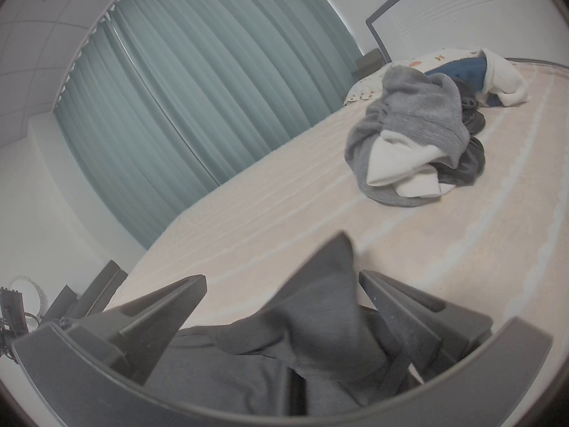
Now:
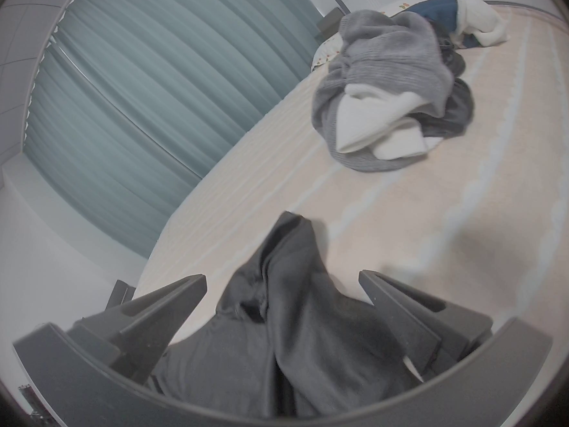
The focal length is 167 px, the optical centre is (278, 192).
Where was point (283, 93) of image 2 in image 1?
[312, 119]
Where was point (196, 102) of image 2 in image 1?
[231, 112]
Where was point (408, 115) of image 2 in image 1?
[429, 163]
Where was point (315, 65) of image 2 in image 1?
[348, 100]
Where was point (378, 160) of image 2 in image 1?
[399, 197]
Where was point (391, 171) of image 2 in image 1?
[409, 207]
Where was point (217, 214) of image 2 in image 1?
[236, 220]
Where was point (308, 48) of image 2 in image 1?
[343, 81]
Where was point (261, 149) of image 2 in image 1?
[287, 169]
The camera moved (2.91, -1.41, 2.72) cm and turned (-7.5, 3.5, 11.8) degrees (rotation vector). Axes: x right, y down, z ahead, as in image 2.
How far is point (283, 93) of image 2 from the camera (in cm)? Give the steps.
Same point in image 1: (312, 119)
Lens distortion: too large to triangulate
Estimated depth: about 121.8 cm
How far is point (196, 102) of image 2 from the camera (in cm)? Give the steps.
Same point in image 1: (231, 112)
Lens distortion: too large to triangulate
Estimated depth: about 113.7 cm
